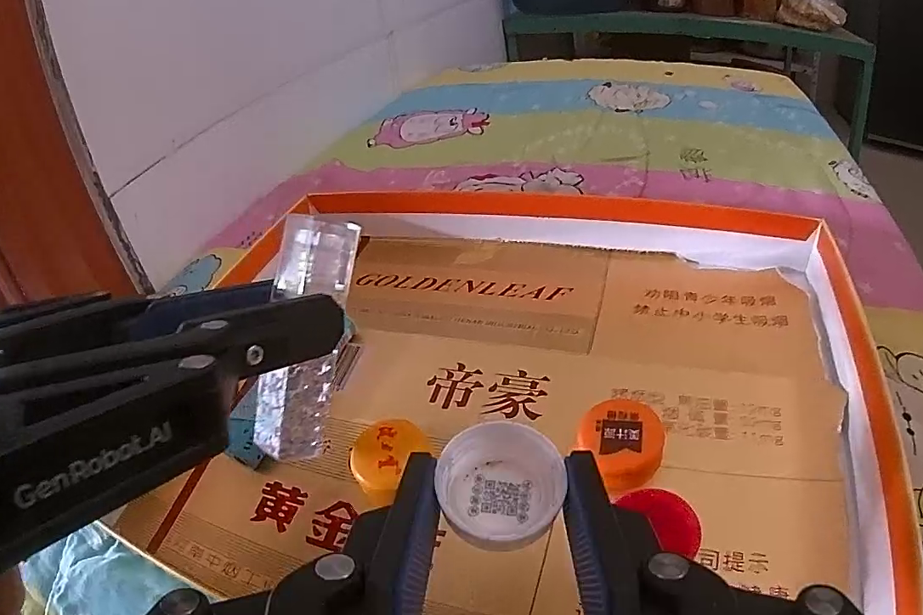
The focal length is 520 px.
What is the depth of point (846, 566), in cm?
13.1
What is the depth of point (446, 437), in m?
0.19
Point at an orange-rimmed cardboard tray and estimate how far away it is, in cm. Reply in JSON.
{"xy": [488, 307], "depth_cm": 24.4}
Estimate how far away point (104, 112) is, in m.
0.25
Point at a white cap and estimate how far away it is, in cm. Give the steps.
Location: (497, 476)
Edges: (500, 421), (500, 550)
Size in the image = 550 - 421 = 129 px
Physical size ≈ 2.9 cm
Depth = focal length · physical size / size in the image = 520 · 2.9 / 129 = 11.7 cm
